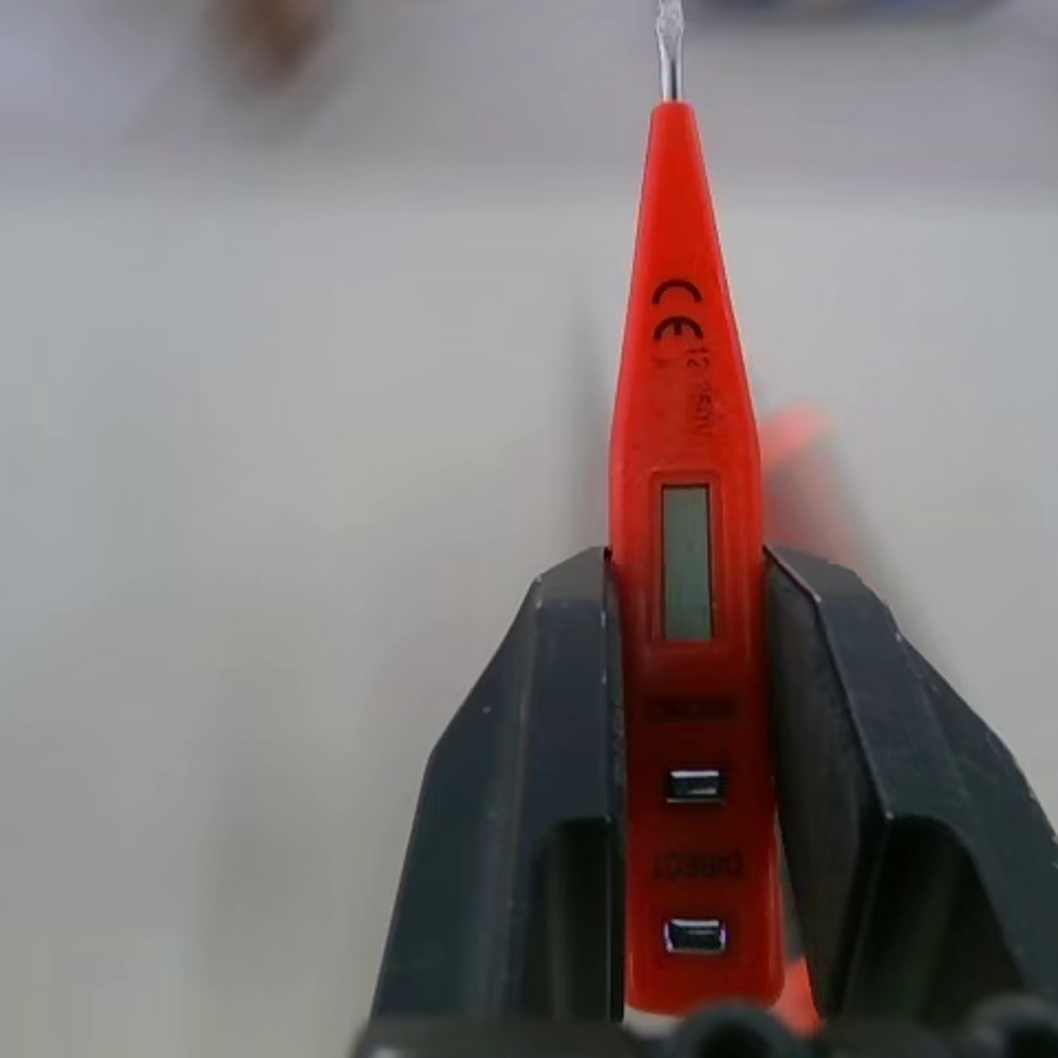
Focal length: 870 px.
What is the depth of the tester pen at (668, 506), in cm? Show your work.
Actual span: about 1.5 cm
Edge pixels: (611, 509), (761, 503)
Span in the image = sqrt((761 - 611)^2 + (509 - 503)^2) = 150 px
Depth = focal length * actual span / span in the image = 870 * 1.5 / 150 = 8.7 cm
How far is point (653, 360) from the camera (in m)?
0.09
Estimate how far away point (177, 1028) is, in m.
0.11
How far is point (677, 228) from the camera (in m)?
0.09
